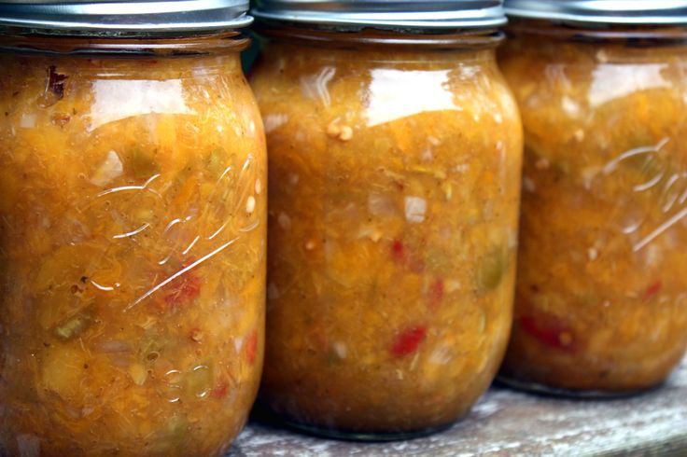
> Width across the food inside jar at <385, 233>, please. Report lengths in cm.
6.9 cm
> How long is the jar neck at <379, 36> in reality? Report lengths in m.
0.068 m
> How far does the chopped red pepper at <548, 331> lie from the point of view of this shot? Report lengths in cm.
55.3 cm
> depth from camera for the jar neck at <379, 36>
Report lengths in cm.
48.7 cm
